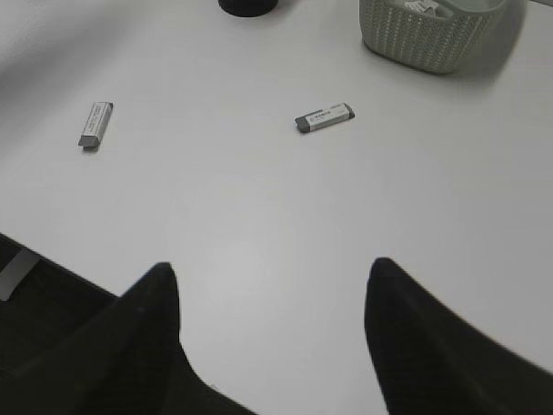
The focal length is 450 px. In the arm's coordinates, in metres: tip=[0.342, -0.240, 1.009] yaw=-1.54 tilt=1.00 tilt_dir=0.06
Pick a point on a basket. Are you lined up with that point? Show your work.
Basket: at (435, 45)
Where the gripper would land, going straight down: (283, 413)
Gap right in the image ≈ 0.163 m
Gap up in the image ≈ 0.336 m
Image right, in the arm's axes = (cos(yaw), sin(yaw)) = (cos(-1.54), sin(-1.54)) = (0.031, -1.000)
Image up, in the arm's axes = (-sin(yaw), cos(yaw)) = (1.000, 0.031)
Move = gap right · image right + gap up · image up = 0.163 · (0.031, -1.000) + 0.336 · (1.000, 0.031) = (0.341, -0.153) m
New position = tip + move = (0.342, -0.240) + (0.341, -0.153) = (0.683, -0.393) m
Distance to move = √(0.341² + (-0.153)²) = 0.374 m
Lined up (within 0.02 m)? 0.374 ≥ 0.02, so no
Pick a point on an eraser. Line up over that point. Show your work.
Eraser: at (339, 113)
Where the gripper would land, going straight down: (283, 413)
Gap right in the image ≈ 0.063 m
Gap up in the image ≈ 0.274 m
Image right, in the arm's axes = (cos(yaw), sin(yaw)) = (cos(-1.54), sin(-1.54)) = (0.031, -1.000)
Image up, in the arm's axes = (-sin(yaw), cos(yaw)) = (1.000, 0.031)
Move = gap right · image right + gap up · image up = 0.063 · (0.031, -1.000) + 0.274 · (1.000, 0.031) = (0.276, -0.055) m
New position = tip + move = (0.342, -0.240) + (0.276, -0.055) = (0.618, -0.295) m
Distance to move = √(0.276² + (-0.055)²) = 0.281 m
Lined up before the move (within 0.02 m)? 0.281 ≥ 0.02, so no
